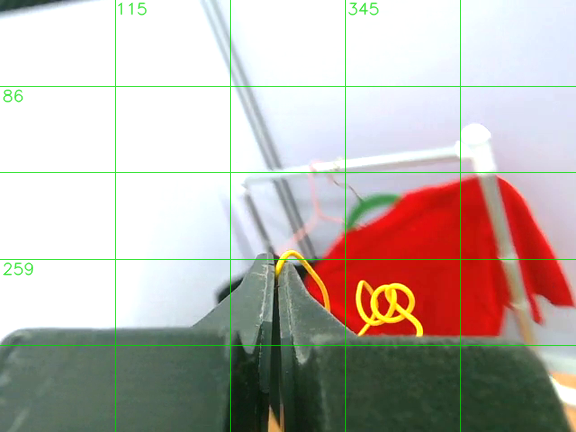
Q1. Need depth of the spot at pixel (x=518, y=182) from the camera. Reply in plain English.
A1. I'd say 0.705 meters.

